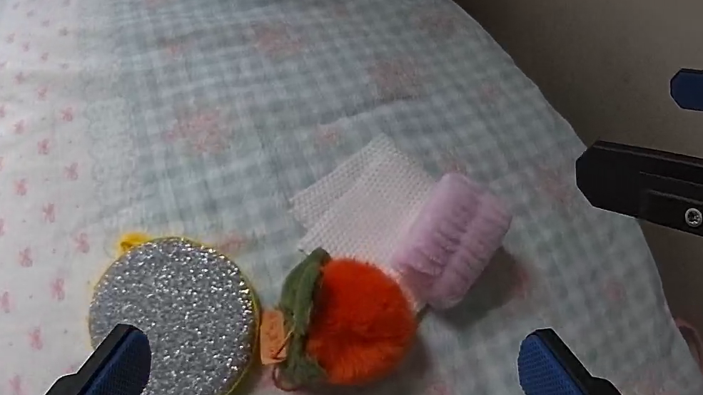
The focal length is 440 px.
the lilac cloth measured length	7.6 centimetres
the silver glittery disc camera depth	24.4 centimetres
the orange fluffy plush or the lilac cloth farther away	the lilac cloth
